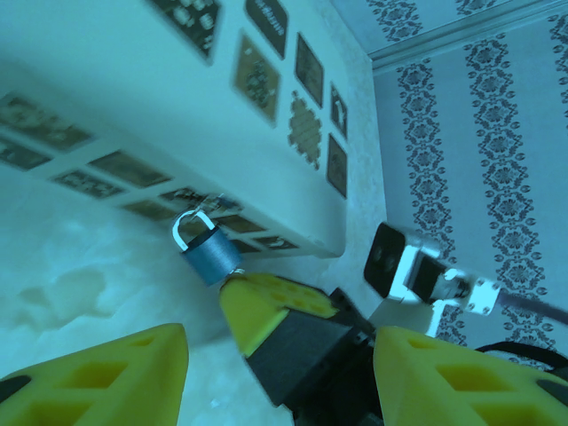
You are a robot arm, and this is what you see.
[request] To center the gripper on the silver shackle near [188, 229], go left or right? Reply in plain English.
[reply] Confirmed: left.
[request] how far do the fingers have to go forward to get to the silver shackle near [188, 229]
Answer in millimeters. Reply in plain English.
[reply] Roughly 125 mm.
